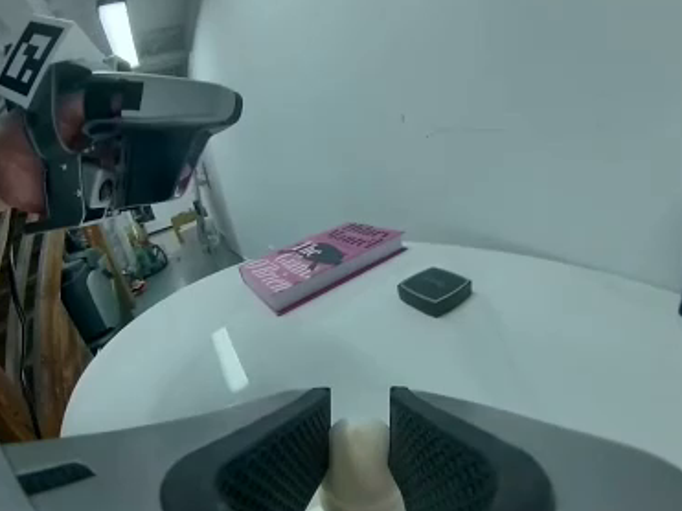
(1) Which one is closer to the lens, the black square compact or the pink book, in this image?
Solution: black square compact
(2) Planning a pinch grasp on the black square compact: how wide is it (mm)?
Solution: 70
